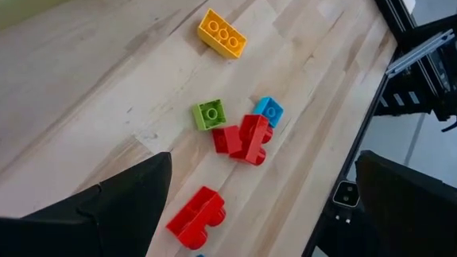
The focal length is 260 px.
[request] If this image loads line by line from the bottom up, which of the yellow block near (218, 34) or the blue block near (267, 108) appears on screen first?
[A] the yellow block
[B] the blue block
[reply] B
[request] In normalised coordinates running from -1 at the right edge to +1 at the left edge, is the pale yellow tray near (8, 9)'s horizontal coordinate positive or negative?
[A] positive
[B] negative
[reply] A
